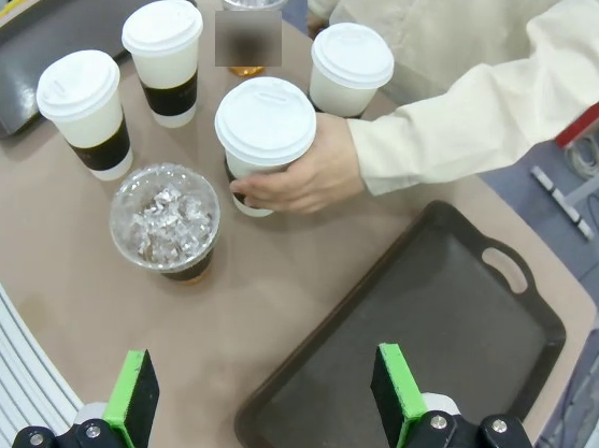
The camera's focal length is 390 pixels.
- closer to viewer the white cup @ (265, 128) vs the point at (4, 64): white cup @ (265, 128)
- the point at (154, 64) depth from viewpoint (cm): 37.6
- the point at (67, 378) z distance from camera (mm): 363
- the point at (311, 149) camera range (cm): 36.0
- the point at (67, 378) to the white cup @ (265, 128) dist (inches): 13.7
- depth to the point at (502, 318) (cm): 46.9
